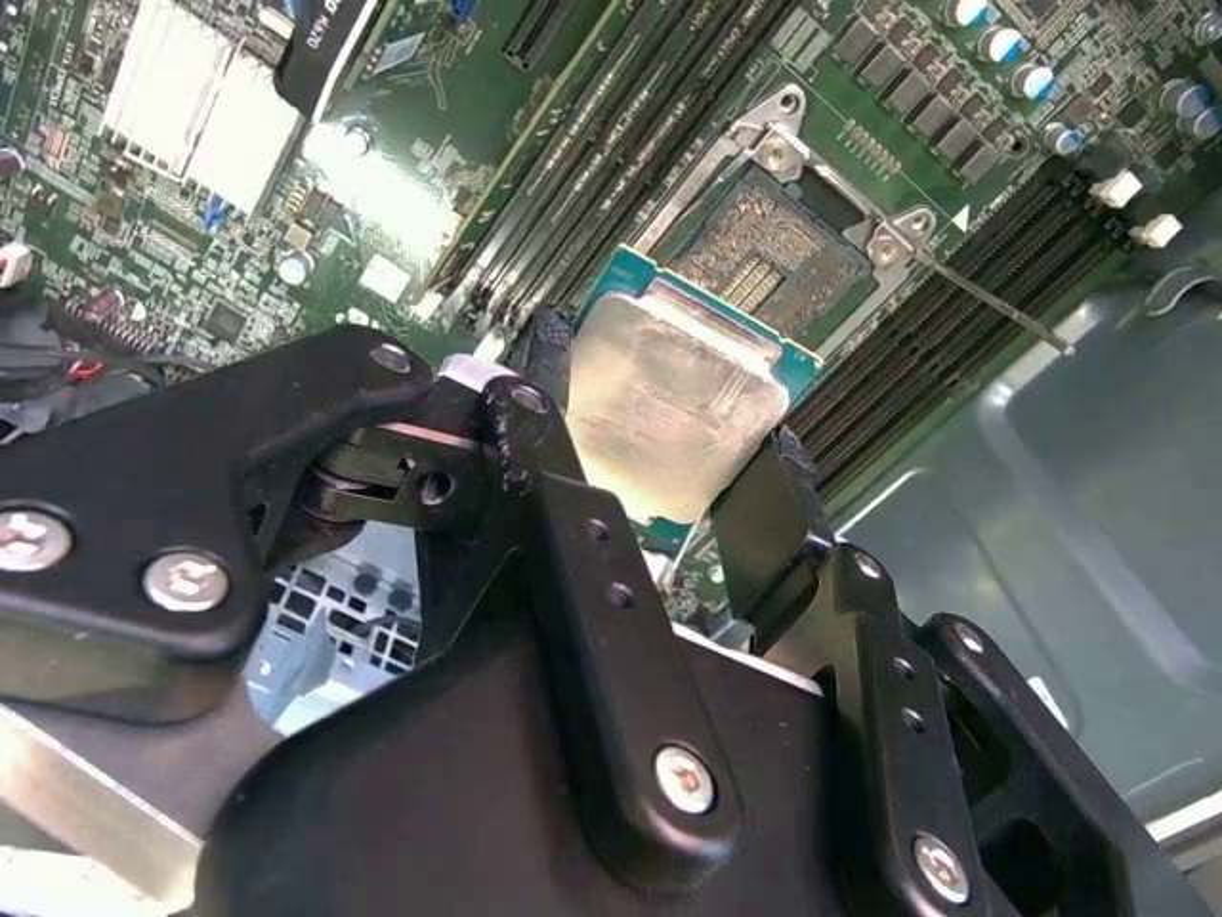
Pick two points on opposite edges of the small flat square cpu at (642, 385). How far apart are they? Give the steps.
Real size ~ 4.1 cm
Opposite edges: (574, 341), (749, 454)
Apparent size = sqrt((749 - 574)**2 + (454 - 341)**2) = 208 px
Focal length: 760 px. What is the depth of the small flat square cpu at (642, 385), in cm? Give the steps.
Depth = focal length * real size / apparent size = 760 * 4.1 / 208 = 15.0 cm
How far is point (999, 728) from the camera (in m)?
0.10
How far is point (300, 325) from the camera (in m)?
0.25
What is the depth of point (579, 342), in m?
0.14
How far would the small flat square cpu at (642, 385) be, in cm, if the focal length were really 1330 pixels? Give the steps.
Depth = focal length * real size / apparent size = 1330 * 4.1 / 208 = 26.2 cm
